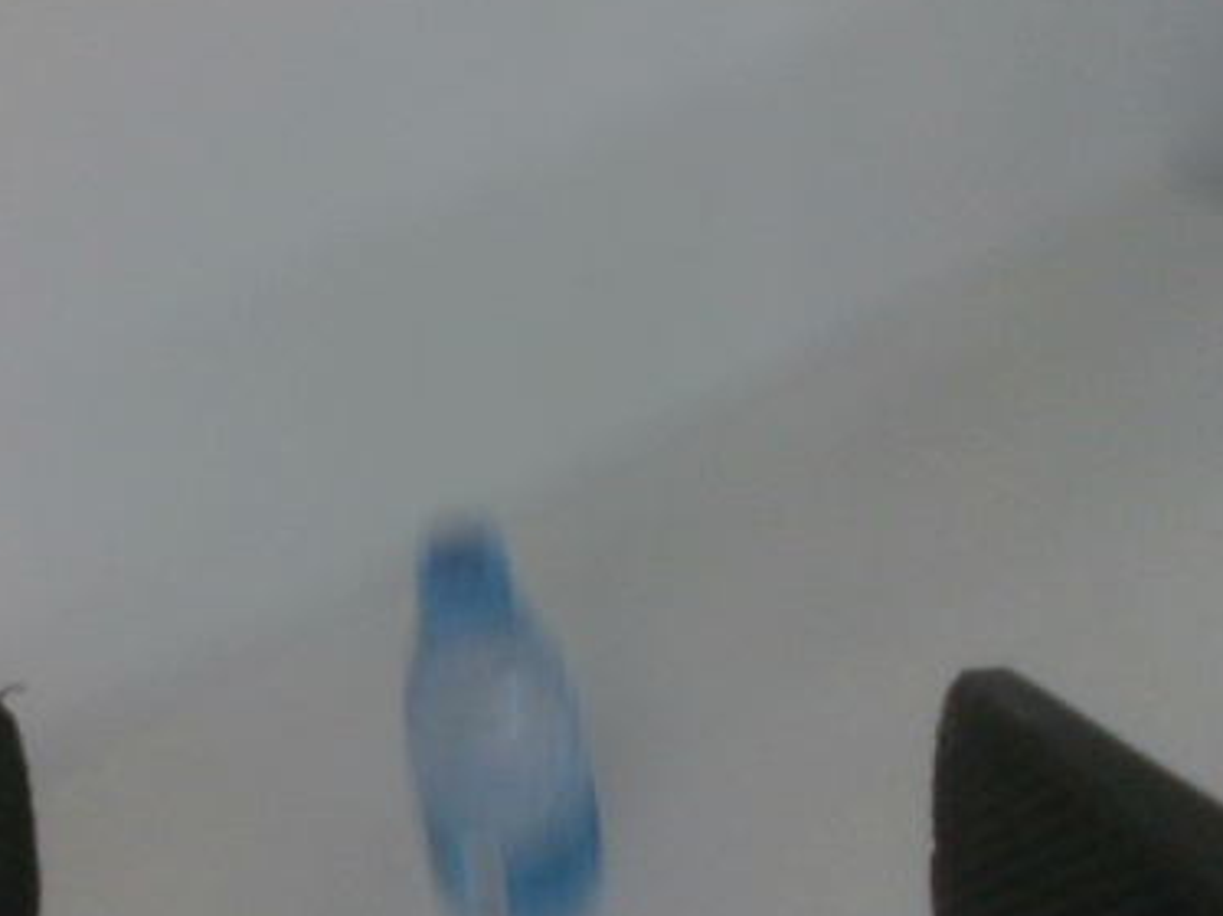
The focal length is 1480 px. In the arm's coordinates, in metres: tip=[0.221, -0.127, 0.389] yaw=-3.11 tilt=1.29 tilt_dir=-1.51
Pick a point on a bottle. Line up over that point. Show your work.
Bottle: at (498, 740)
Spot straight below the gripper: below the picture
Error right in the picture ≈ -0.023 m
Error up in the picture ≈ 0.253 m
Picture right, in the arm's axes = (cos(yaw), sin(yaw)) = (cos(-3.11), sin(-3.11)) = (-1.000, -0.032)
Picture up, in the arm's axes = (-sin(yaw), cos(yaw)) = (0.032, -1.000)
Move = error right × picture right + error up × picture up = -0.023 × (-1.000, -0.032) + 0.253 × (0.032, -1.000) = (0.031, -0.252) m
Target = tip + move = (0.221, -0.127) + (0.031, -0.252) = (0.252, -0.379) m
Distance to move = √(0.031² + (-0.252)²) = 0.254 m
Lined up before the move (within 0.02 m)? 0.254 ≥ 0.02, so no
